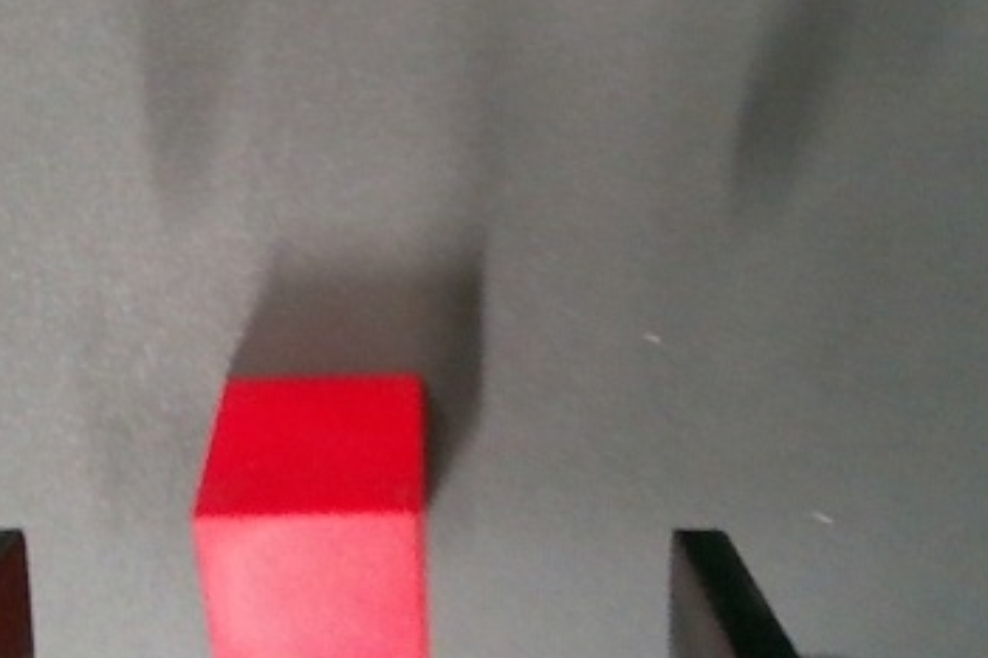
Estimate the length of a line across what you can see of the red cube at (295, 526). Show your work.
Actual size: about 3.4 cm
Edges: (196, 529), (422, 524)
Apparent size = sqrt((422 - 196)^2 + (529 - 524)^2) = 226 px
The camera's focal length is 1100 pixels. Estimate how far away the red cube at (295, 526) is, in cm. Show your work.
Depth = focal length * actual size / apparent size = 1100 * 3.4 / 226 = 16.5 cm
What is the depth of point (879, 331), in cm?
18.3
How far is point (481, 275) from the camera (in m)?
0.181
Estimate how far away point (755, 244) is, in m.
0.177
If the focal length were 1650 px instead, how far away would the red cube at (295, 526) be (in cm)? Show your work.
Depth = focal length * actual size / apparent size = 1650 * 3.4 / 226 = 24.8 cm
